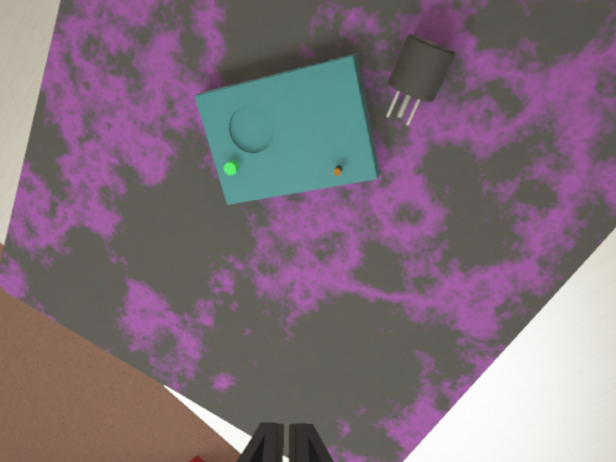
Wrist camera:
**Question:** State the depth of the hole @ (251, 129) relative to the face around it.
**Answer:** Approx. 0.3 centimetres

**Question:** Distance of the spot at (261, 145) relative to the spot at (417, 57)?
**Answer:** Approx. 11.4 centimetres

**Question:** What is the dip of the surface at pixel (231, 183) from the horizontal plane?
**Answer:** Approx. 0 deg

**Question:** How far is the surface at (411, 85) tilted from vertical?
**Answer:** Approx. 88 deg

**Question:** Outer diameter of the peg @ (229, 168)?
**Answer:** Approx. 0.9 centimetres

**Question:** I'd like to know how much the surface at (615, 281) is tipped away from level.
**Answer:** Approx. 0 deg

